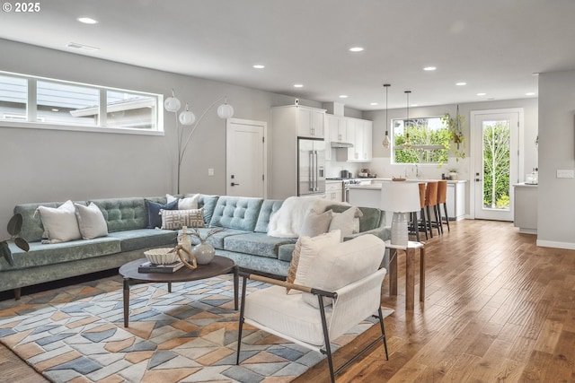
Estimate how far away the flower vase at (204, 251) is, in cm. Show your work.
Edge pixels: (203, 241), (203, 265)
Actual size ≈ 20.4 cm
Apparent size = 265 - 241 = 24 px
Focal length ≈ 410 px
Distance from the camera = focal length * actual size / apparent size = 410 * 20.4 / 24 = 348.5 cm
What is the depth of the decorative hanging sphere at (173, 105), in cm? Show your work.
Edge pixels: (163, 104), (181, 104)
Actual size ≈ 23.6 cm
Apparent size = 181 - 163 = 18 px
Distance from the camera = focal length * actual size / apparent size = 410 * 23.6 / 18 = 537.6 cm
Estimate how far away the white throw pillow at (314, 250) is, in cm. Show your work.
Edge pixels: (338, 229), (296, 284)
Actual size ≈ 40.5 cm
Apparent size = sqrt((338 - 296)^2 + (284 - 229)^2) = 69 px
Distance from the camera = focal length * actual size / apparent size = 410 * 40.5 / 69 = 240.7 cm
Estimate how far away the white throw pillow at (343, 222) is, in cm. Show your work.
Edge pixels: (348, 208), (348, 237)
Actual size ≈ 28.9 cm
Apparent size = 237 - 208 = 29 px
Distance from the camera = focal length * actual size / apparent size = 410 * 28.9 / 29 = 408.6 cm
